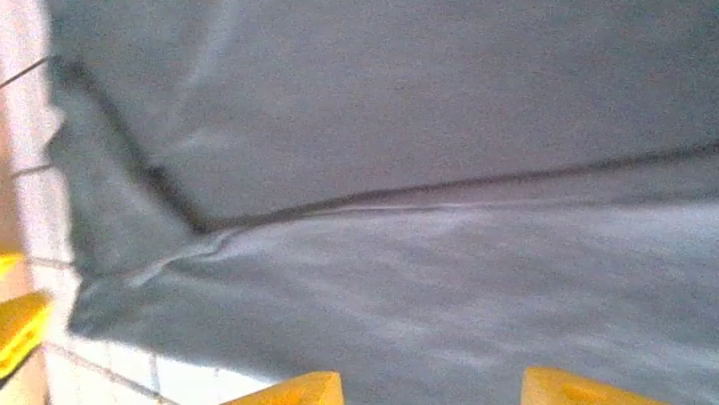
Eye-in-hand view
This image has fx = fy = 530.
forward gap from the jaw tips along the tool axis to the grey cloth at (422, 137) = 5 in
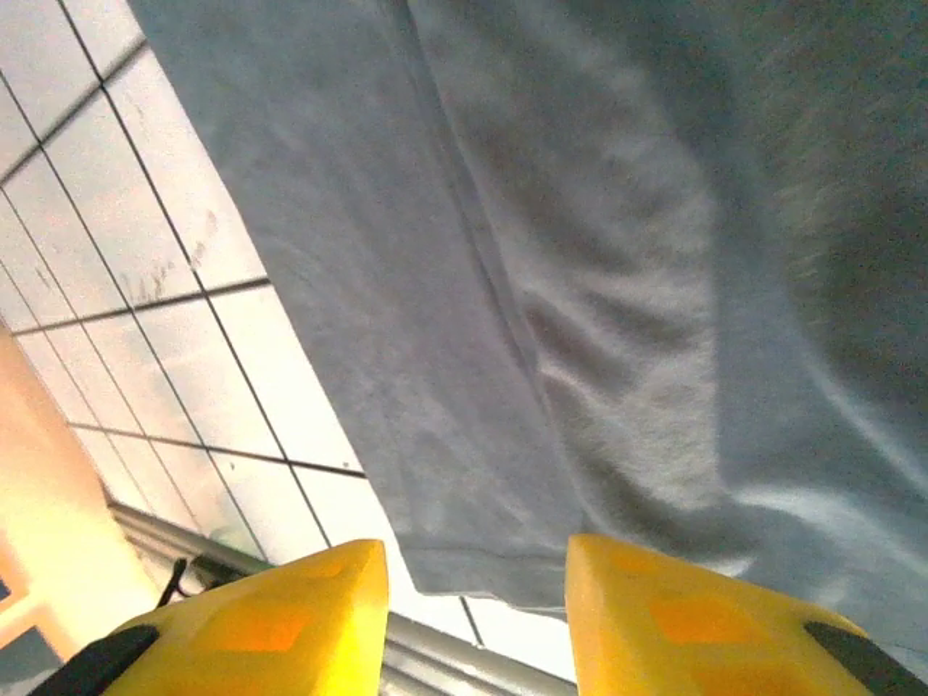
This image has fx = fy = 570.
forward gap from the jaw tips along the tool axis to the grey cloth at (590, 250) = 3 in
